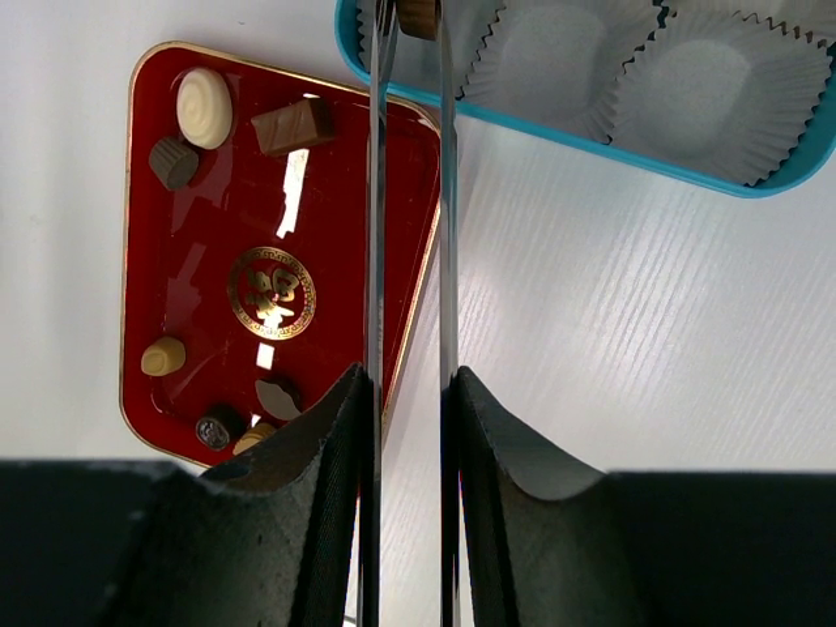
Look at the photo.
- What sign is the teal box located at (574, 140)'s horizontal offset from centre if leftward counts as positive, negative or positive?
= negative
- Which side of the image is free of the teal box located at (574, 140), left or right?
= left
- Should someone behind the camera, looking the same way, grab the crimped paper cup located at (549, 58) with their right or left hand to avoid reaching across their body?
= right
